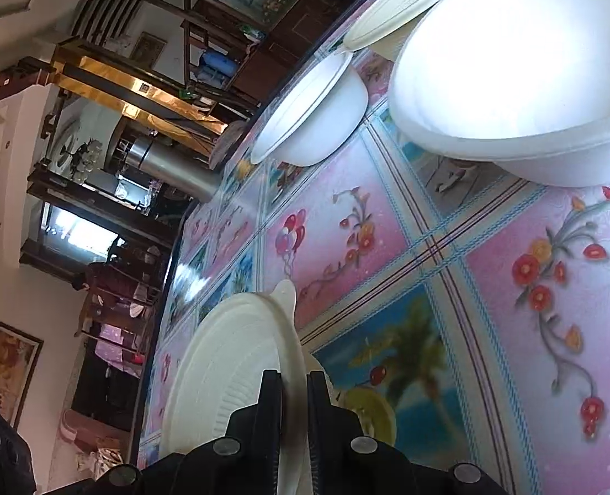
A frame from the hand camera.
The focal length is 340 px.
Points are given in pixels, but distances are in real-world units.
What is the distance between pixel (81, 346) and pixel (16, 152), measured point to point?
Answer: Estimated: 2.82 metres.
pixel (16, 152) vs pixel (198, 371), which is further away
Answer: Pixel (16, 152), I'd say.
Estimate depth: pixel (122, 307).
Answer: I'd estimate 2.35 metres.
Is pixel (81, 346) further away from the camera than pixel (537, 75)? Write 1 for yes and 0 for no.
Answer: 1
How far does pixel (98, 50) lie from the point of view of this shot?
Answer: It's about 2.61 metres away.
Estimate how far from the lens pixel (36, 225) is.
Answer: 4.05 metres or so.
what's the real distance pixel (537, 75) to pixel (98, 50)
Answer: Roughly 3.88 metres.
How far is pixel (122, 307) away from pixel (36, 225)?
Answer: It's about 3.32 metres.
